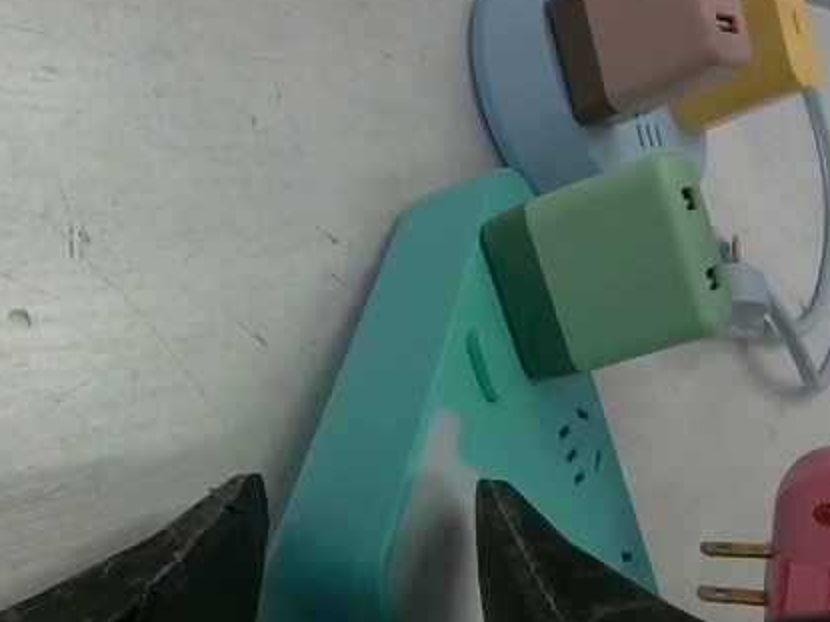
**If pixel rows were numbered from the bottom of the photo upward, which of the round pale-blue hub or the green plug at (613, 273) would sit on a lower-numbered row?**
The green plug.

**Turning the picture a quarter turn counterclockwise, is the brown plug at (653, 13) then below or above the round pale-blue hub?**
Above.

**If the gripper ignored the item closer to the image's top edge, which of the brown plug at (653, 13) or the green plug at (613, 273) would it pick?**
The green plug.

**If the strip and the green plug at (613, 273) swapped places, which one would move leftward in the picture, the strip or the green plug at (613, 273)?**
The green plug.

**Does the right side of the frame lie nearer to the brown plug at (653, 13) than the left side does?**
Yes.

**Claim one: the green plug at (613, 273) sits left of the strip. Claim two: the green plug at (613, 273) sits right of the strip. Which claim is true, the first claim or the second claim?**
The second claim.

